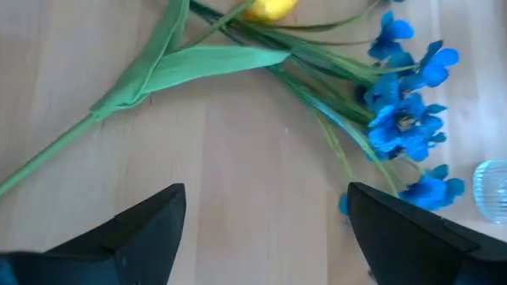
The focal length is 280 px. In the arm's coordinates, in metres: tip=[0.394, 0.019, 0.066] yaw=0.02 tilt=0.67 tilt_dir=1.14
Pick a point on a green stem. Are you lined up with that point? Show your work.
Green stem: at (86, 122)
Going straight down, the gripper lands at: (219, 206)
Offset right in the picture ~ -0.077 m
Offset up in the picture ~ 0.043 m
Picture right, in the arm's axes = (cos(yaw), sin(yaw)) = (cos(0.02), sin(0.02)) = (1.000, 0.020)
Picture up, in the arm's axes = (-sin(yaw), cos(yaw)) = (-0.020, 1.000)
Move = offset right * picture right + offset up * picture up = -0.077 * (1.000, 0.020) + 0.043 * (-0.020, 1.000) = (-0.078, 0.041) m
New position = tip + move = (0.394, 0.019) + (-0.078, 0.041) = (0.316, 0.060) m
Distance to move = sqrt((-0.078)**2 + 0.041**2) = 0.088 m
Lined up (within 0.02 m)? 0.088 >= 0.02, so no
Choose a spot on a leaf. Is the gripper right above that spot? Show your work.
Leaf: at (202, 61)
Going straight down, the gripper lands at: (219, 206)
Offset right in the picture ~ -0.019 m
Offset up in the picture ~ 0.077 m
Picture right, in the arm's axes = (cos(yaw), sin(yaw)) = (cos(0.02), sin(0.02)) = (1.000, 0.020)
Picture up, in the arm's axes = (-sin(yaw), cos(yaw)) = (-0.020, 1.000)
Move = offset right * picture right + offset up * picture up = -0.019 * (1.000, 0.020) + 0.077 * (-0.020, 1.000) = (-0.021, 0.077) m
New position = tip + move = (0.394, 0.019) + (-0.021, 0.077) = (0.373, 0.096) m
Distance to move = sqrt((-0.021)**2 + 0.077**2) = 0.080 m
Lined up (within 0.02 m)? 0.080 >= 0.02, so no
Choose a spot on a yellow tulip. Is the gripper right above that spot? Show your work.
Yellow tulip: at (257, 14)
Going straight down, the gripper lands at: (219, 206)
Offset right in the picture ~ 0.015 m
Offset up in the picture ~ 0.121 m
Picture right, in the arm's axes = (cos(yaw), sin(yaw)) = (cos(0.02), sin(0.02)) = (1.000, 0.020)
Picture up, in the arm's axes = (-sin(yaw), cos(yaw)) = (-0.020, 1.000)
Move = offset right * picture right + offset up * picture up = 0.015 * (1.000, 0.020) + 0.121 * (-0.020, 1.000) = (0.013, 0.121) m
New position = tip + move = (0.394, 0.019) + (0.013, 0.121) = (0.407, 0.140) m
Distance to move = sqrt(0.013**2 + 0.121**2) = 0.122 m
Lined up (within 0.02 m)? 0.122 >= 0.02, so no
